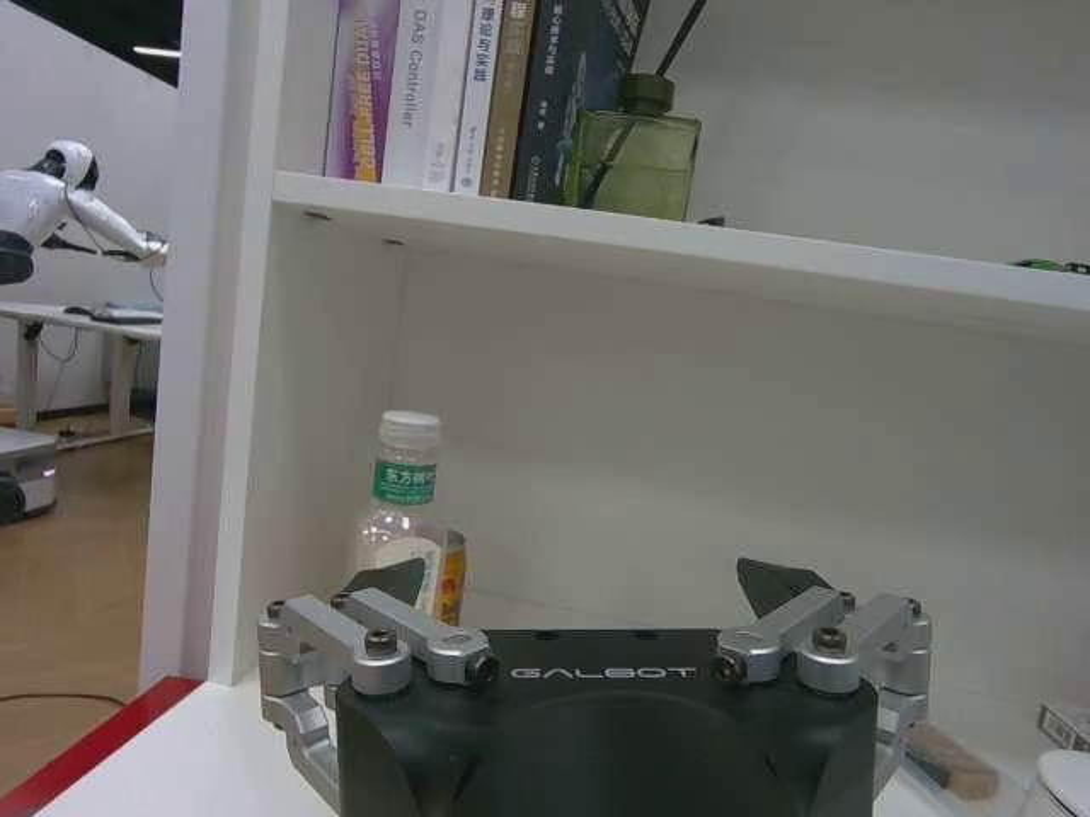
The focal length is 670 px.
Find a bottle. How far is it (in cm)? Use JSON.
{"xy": [399, 531], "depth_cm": 44.1}
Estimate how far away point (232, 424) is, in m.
0.432
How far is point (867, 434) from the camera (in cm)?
60.3
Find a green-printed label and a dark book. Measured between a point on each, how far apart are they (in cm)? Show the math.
Green-printed label: at (402, 484), depth ≈ 44.3 cm
Dark book: at (588, 38), depth ≈ 46.5 cm
Offset in the image plane ≈ 33.3 cm
Depth offset = 46.5 − 44.3 = 2.2 cm
Total distance = √(offset in the image plane² + depth offset²) = √(33.3² + 2.2²) = 33.4 cm
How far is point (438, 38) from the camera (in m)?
0.436
